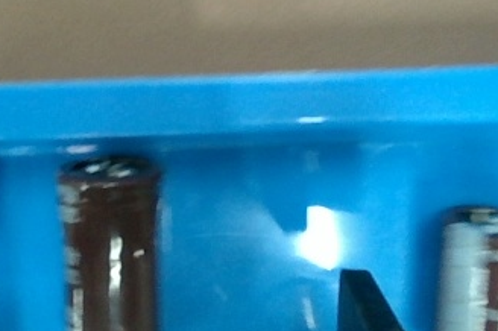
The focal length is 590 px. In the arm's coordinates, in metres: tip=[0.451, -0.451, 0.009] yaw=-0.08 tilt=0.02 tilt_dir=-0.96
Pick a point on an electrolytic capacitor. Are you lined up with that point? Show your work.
Electrolytic capacitor: at (110, 274)
Where the gripper would land: (165, 301)
Error right in the image ≈ -0.012 m
Error up in the image ≈ 0.016 m
Image right, in the arm's axes = (cos(yaw), sin(yaw)) = (cos(-0.08), sin(-0.08)) = (0.997, -0.080)
Image up, in the arm's axes = (-sin(yaw), cos(yaw)) = (0.080, 0.997)
Move = error right · image right + error up · image up = -0.012 · (0.997, -0.080) + 0.016 · (0.080, 0.997) = (-0.011, 0.017) m
Target = tip + move = (0.451, -0.451) + (-0.011, 0.017) = (0.440, -0.434) m
Distance to move = √((-0.011)² + 0.017²) = 0.02025 m
Lined up (within 0.02 m)? 0.02025 ≥ 0.02, so no
